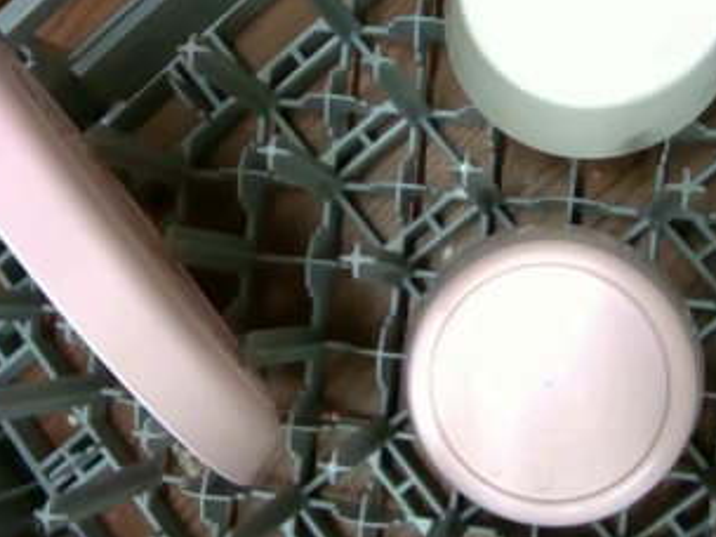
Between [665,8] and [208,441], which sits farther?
[665,8]

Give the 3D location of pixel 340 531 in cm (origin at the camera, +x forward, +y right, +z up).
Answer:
(36.0, -0.8, -12.4)

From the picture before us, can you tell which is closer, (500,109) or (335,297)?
(500,109)

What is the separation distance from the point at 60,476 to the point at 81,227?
24.3 centimetres

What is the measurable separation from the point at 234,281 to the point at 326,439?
0.286 ft

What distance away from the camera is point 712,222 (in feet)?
1.045

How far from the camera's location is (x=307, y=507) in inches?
14.20

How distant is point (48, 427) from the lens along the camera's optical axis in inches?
15.83

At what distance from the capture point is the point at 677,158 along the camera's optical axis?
32.8 cm

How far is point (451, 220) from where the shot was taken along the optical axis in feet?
1.165

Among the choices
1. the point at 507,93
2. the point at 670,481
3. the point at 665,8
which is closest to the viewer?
the point at 665,8

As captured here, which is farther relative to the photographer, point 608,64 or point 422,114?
point 422,114

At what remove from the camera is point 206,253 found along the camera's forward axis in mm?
347

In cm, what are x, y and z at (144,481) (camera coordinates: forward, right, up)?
(36.6, -9.9, -10.0)

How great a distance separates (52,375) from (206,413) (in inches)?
8.47

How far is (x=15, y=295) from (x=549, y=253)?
265mm

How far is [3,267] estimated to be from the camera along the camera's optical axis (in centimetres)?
40.7

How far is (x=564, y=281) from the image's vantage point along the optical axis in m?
0.258

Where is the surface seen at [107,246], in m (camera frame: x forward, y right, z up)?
(0.195, -0.061, 0.005)

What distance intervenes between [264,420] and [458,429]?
68 millimetres

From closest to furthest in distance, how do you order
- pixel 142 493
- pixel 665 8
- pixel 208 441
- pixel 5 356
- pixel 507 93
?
1. pixel 208 441
2. pixel 665 8
3. pixel 507 93
4. pixel 142 493
5. pixel 5 356

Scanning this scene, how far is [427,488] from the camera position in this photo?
1.135 ft

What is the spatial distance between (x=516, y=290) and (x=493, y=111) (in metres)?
0.082
